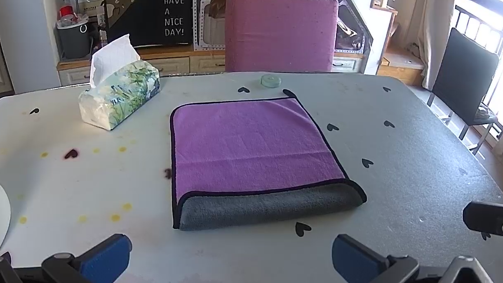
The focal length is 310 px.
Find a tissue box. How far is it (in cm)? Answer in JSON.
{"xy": [119, 99], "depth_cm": 55.5}
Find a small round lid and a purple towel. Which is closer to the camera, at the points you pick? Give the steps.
Small round lid: at (270, 80), depth ~ 73.9 cm
Purple towel: at (252, 145), depth ~ 55.7 cm
Comparison: 55.7 < 73.9
Answer: purple towel
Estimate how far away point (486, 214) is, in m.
0.139
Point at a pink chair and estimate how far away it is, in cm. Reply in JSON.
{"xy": [281, 33], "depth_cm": 180.8}
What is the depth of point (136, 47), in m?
2.045
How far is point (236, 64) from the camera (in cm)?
188.9
